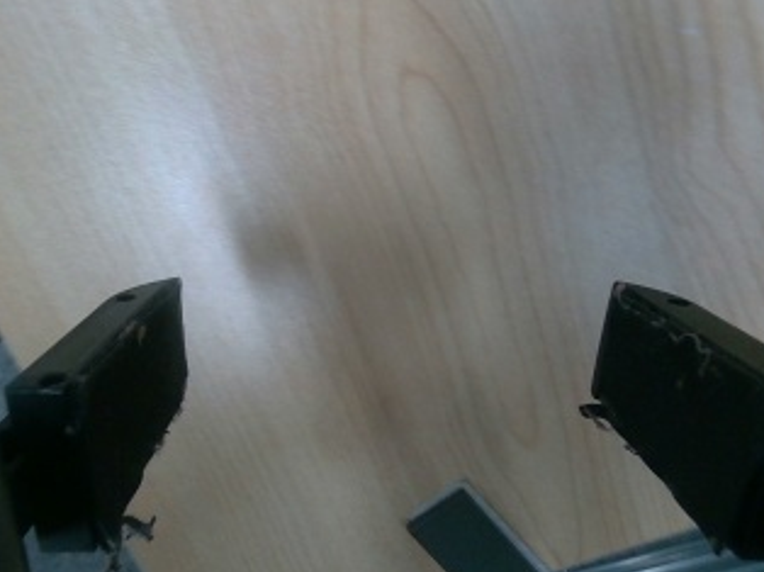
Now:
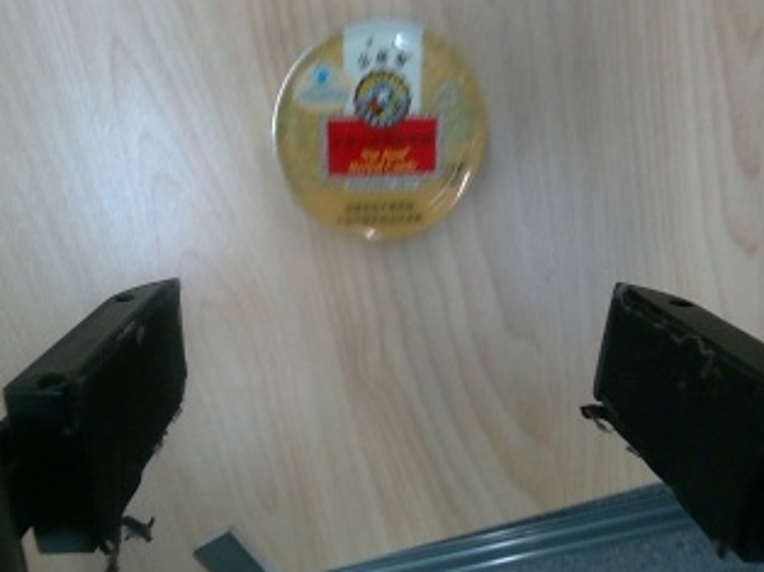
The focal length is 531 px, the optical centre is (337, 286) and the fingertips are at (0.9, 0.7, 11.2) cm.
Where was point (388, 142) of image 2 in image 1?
out of view
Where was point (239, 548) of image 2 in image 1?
[480, 517]
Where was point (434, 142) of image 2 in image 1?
out of view
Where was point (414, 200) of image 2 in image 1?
out of view
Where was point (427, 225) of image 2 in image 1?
out of view
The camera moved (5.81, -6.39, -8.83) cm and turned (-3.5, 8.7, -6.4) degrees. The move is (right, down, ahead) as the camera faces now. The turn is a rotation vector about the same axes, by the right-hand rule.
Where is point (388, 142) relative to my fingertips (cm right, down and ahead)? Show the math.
Same point in image 1: out of view, so can't triangulate
Estimated depth ≈ 17.3 cm
Right of the camera = (x − centre x) × depth / focal length = (388 − 337) × 17.3 / 531 = 1.7 cm
Down from the camera = (y − centre y) × depth / focal length = (142 − 286) × 17.3 / 531 = -4.7 cm
Offset = (right, down, depth) − fingertips = (1.7, -4.7, 17.3) − (0.9, 0.7, 11.2) = (0.8, -5.4, 6.1) cm
Between the fingers? no
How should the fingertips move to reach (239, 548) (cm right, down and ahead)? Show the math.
Same point in image 1: (480, 517)
Lens distortion: small
Without the rotation = (480, 517) rotated by (3.5, -8.7, 6.4) degrees = (371, 484)
Parallax in x = 371 − 239 = 132 px
Pixels from centre = 371 − 337 = 34 px
Depth = (focal length × move right − pixels from centre × move ahead) / parallax = (531 × 5.81 − 34 × (-8.83)) / 132 = (3085.11 − (-300.22)) / 132 = 3385.33 / 132 = 25.6 cm
Right of the camera = (x − centre x) × depth / focal length = (239 − 337) × 25.6 / 531 = -4.7 cm
Down from the camera = (y − centre y) × depth / focal length = (548 − 286) × 25.6 / 531 = 12.6 cm
Offset = (right, down, depth) − fingertips = (-4.7, 12.6, 25.6) − (0.9, 0.7, 11.2) = (-5.6, 11.9, 14.4) cm
Between the fingers? no
